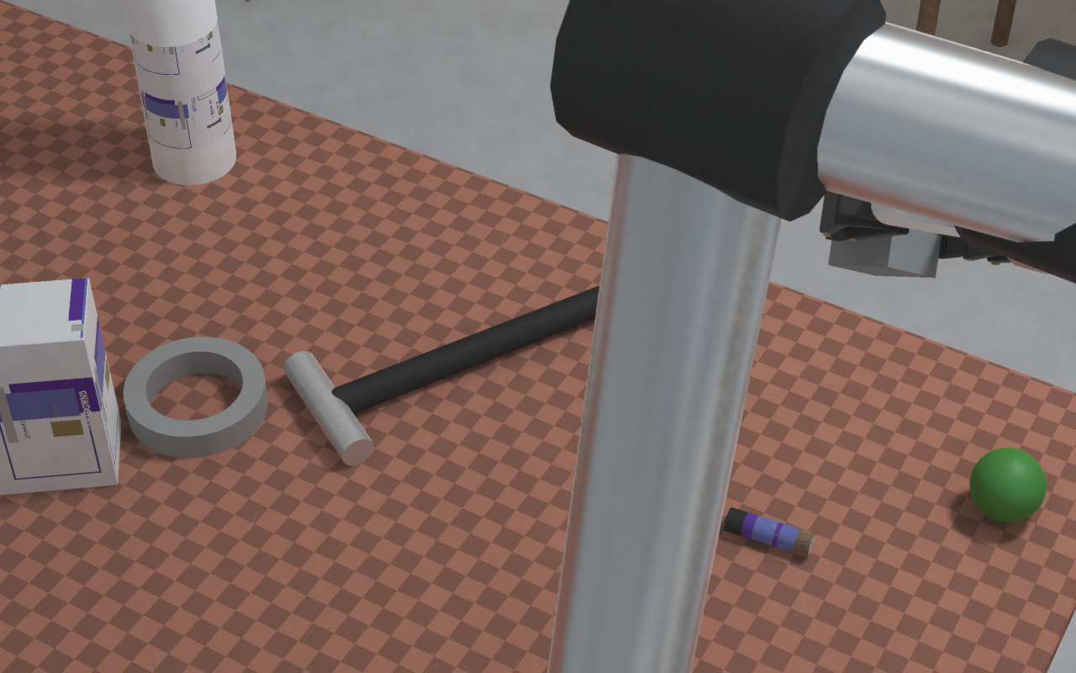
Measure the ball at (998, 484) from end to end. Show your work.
Actual size: about 5.4 cm
Opposite edges: (970, 484), (1046, 484)
Size in pixels = 1046 - 970 = 76 px
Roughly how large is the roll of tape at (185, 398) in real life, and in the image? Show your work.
Actual size: about 10.8 cm
Opposite edges: (126, 408), (265, 385)
Size in pixels = sqrt((265 - 126)^2 + (408 - 385)^2) = 141 px
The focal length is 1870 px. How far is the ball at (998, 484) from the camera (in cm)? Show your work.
Distance from the camera = focal length * actual size / size in pixels = 1870 * 5.4 / 76 = 132.9 cm
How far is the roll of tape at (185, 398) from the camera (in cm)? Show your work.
Distance from the camera = focal length * actual size / size in pixels = 1870 * 10.8 / 141 = 143.2 cm
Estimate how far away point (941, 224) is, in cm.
91.6
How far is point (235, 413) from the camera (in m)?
1.440
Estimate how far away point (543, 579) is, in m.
1.353
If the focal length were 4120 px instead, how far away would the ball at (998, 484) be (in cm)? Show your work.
Distance from the camera = focal length * actual size / size in pixels = 4120 * 5.4 / 76 = 292.7 cm
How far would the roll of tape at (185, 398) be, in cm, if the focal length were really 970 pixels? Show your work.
Distance from the camera = focal length * actual size / size in pixels = 970 * 10.8 / 141 = 74.3 cm
